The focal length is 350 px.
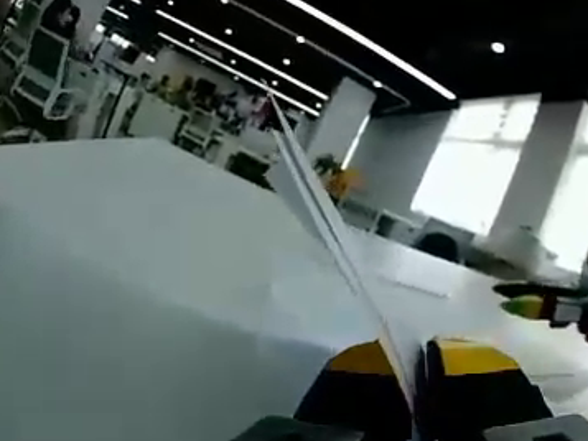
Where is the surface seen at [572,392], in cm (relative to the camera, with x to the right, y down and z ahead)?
(30.9, 22.7, 28.1)

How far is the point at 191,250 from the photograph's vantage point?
1.190 feet

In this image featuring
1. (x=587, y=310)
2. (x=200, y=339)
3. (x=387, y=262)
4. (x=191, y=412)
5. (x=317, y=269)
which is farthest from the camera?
(x=387, y=262)

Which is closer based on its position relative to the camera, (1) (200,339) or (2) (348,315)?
(1) (200,339)

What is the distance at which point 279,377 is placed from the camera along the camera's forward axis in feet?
0.691

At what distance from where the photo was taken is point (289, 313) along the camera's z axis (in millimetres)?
323

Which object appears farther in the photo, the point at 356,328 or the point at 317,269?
the point at 317,269

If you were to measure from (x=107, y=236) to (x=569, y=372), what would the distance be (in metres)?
0.589

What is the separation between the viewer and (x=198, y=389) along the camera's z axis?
169 millimetres

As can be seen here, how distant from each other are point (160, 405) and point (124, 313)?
0.077 m

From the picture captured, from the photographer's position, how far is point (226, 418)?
15.5 cm

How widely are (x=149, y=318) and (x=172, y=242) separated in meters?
0.157

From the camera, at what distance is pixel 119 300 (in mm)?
210

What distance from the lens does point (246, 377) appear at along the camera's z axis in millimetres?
198

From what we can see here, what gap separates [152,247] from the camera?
319 millimetres

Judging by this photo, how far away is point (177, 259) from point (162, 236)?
1.95 inches

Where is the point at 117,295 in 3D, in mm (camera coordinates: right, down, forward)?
(-126, 52, 214)

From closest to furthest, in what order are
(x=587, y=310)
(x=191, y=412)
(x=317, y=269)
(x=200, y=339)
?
(x=191, y=412), (x=200, y=339), (x=587, y=310), (x=317, y=269)

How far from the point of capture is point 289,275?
17.08 inches

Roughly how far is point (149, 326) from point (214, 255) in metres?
0.184

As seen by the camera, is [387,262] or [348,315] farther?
[387,262]

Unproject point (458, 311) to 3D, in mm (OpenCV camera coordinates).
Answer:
(285, 172, 560)

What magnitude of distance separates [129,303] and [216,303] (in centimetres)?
8.2
